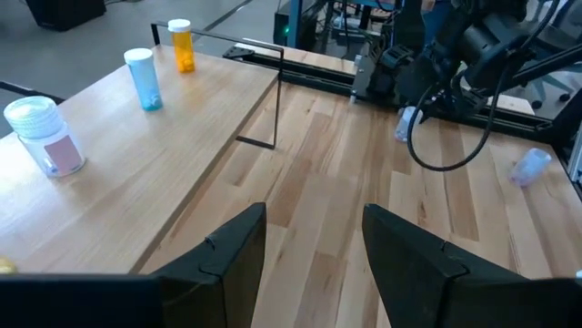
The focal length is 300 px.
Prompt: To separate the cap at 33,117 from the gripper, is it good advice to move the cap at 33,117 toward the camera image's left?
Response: Yes

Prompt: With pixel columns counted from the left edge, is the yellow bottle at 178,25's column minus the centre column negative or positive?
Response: Negative

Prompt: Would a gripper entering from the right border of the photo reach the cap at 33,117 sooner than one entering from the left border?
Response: No

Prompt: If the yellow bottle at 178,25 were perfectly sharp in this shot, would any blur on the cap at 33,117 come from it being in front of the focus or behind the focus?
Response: In front of the focus

